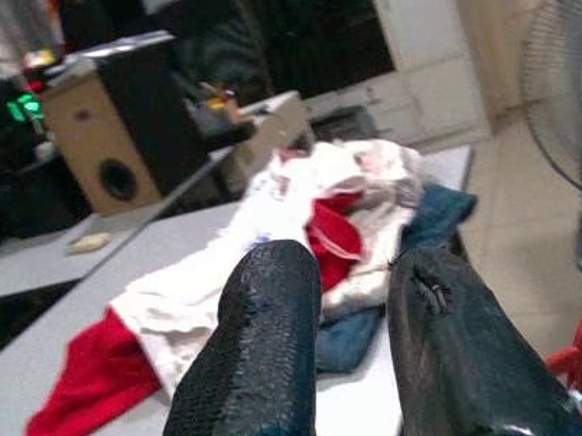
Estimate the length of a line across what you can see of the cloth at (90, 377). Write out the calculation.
Actual size ~ 14.4 cm
Opposite edges: (30, 418), (139, 345)
Size in the image = sqrt((139 - 30)**2 + (418 - 345)**2) = 131 px
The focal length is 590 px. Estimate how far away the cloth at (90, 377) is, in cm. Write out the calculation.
Distance = focal length * actual size / size in the image = 590 * 14.4 / 131 = 64.9 cm
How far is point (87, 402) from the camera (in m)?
0.63
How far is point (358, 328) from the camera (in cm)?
56.8
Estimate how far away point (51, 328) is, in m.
0.89
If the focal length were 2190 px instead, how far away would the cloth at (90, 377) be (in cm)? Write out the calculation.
Distance = focal length * actual size / size in the image = 2190 * 14.4 / 131 = 240.7 cm
